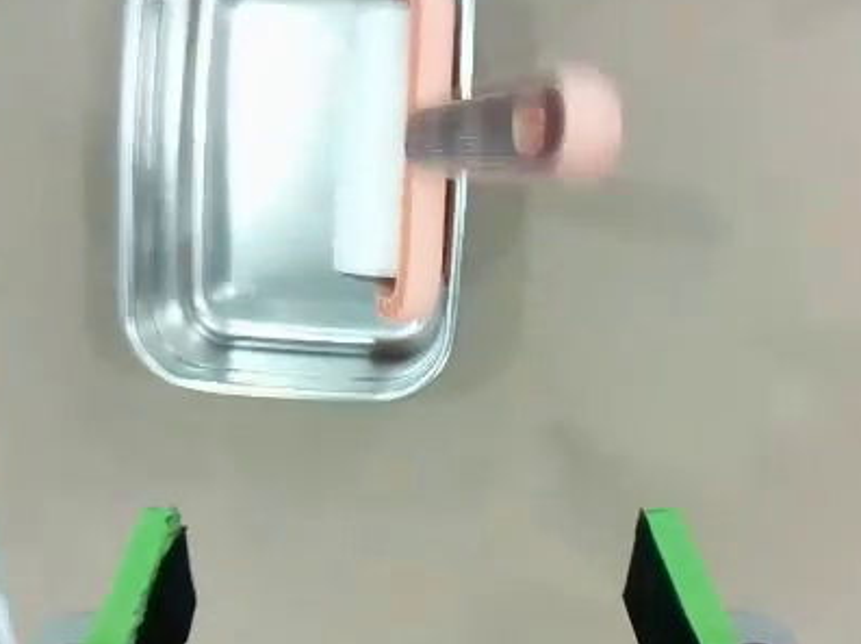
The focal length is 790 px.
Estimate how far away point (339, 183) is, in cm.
29.2
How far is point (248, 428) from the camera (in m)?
0.351
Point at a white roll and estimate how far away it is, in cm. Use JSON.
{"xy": [369, 155], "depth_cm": 28.1}
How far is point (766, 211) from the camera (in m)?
0.319
